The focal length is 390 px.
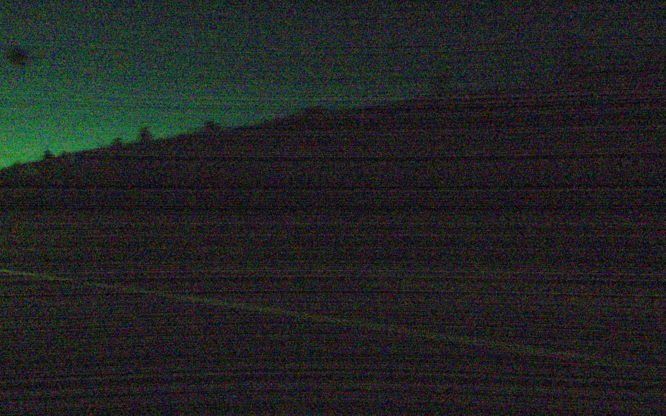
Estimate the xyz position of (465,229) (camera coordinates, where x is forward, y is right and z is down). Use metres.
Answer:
(13.26, 4.40, 0.68)

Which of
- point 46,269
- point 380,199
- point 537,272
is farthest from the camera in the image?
point 380,199

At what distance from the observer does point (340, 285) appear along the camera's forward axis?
8740mm

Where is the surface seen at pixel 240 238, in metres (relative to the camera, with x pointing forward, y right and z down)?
(16.71, -3.97, 1.24)

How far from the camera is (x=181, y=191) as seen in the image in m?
25.4

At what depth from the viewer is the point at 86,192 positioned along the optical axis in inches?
1251

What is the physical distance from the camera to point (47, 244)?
19504mm

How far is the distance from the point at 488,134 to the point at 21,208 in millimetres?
37132

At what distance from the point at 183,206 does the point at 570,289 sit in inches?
791

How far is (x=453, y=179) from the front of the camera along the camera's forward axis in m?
16.3

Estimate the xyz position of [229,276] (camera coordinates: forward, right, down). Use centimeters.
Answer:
(992, -264, 169)

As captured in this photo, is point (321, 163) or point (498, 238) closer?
point (498, 238)

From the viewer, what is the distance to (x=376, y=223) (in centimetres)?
1475

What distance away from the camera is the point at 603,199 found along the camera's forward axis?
12915 mm

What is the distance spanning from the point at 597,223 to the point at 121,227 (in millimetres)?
22809

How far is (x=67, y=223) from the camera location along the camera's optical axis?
2578 centimetres

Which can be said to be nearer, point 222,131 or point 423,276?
point 423,276

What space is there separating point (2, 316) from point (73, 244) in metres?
15.0

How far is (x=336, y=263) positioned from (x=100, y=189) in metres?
27.6

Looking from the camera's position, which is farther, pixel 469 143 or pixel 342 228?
pixel 469 143

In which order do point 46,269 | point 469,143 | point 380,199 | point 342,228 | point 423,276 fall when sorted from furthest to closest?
point 469,143 → point 380,199 → point 342,228 → point 46,269 → point 423,276

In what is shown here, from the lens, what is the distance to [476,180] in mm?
15718

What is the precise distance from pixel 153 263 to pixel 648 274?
45.2 feet
